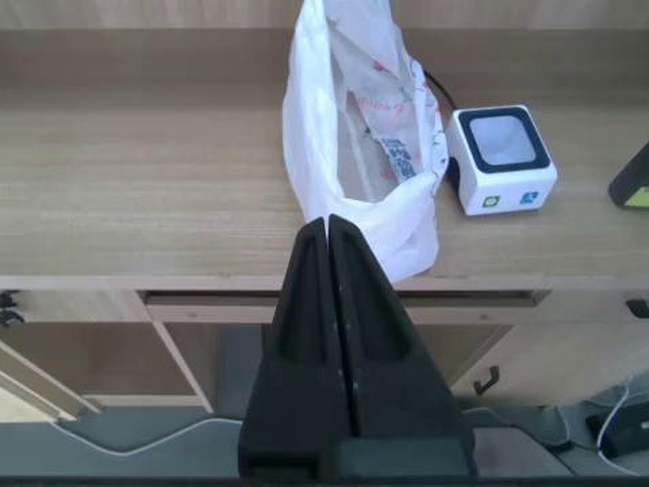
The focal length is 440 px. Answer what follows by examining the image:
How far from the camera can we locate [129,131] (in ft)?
1.841

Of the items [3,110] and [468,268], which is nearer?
[468,268]

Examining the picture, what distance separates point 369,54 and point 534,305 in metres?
0.377

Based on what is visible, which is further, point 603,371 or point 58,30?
point 603,371

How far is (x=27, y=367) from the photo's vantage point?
2.515 ft

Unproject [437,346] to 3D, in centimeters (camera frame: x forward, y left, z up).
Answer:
(89.9, -21.9, -20.5)

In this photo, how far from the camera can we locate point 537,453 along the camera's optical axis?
1.038 m

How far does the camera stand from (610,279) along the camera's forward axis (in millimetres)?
503

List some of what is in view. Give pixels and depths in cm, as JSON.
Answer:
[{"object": "bag", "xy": [371, 149], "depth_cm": 57.2}]

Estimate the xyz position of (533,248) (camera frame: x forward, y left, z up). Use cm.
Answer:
(50.9, -22.5, -0.6)

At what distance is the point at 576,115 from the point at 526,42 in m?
0.174

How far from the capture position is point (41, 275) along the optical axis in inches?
16.89

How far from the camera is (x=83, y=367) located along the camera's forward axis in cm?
92.1

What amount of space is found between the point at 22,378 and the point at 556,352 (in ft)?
3.019

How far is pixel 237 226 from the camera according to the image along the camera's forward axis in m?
0.487

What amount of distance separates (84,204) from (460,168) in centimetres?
43.1

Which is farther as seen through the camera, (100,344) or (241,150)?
(100,344)

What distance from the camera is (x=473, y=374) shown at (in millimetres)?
794
